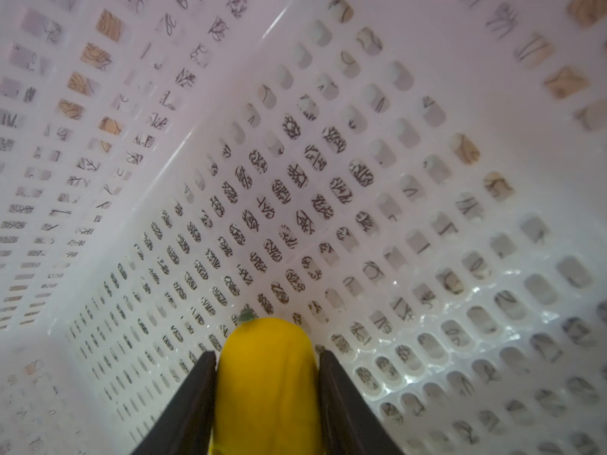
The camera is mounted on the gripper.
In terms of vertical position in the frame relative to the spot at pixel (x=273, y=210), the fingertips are further down.
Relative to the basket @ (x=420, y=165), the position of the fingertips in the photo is lower.
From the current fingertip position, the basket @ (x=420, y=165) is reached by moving 0.056 m right, 0.063 m up and 0.028 m forward.
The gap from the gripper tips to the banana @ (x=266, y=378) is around 0.011 m.
